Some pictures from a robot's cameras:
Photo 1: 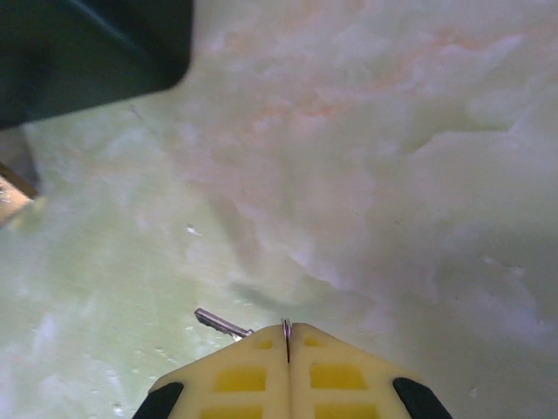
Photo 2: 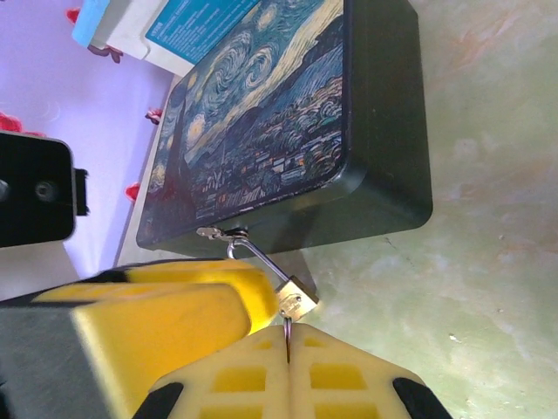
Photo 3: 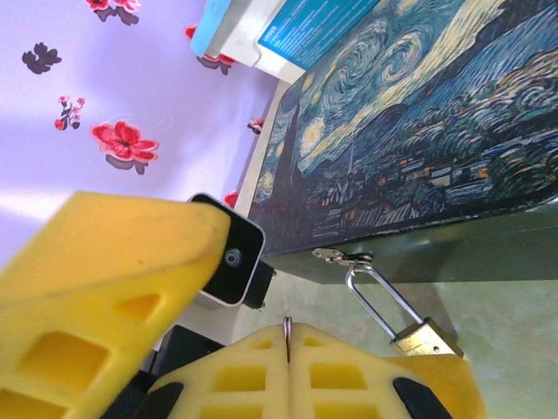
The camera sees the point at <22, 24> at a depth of twenty-three inches.
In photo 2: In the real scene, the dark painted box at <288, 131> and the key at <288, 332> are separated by five inches, point to point.
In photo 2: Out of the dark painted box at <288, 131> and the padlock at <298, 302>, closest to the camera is the dark painted box.
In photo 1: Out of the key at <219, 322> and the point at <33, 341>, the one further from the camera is the point at <33, 341>.
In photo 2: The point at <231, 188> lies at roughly eight inches from the camera.
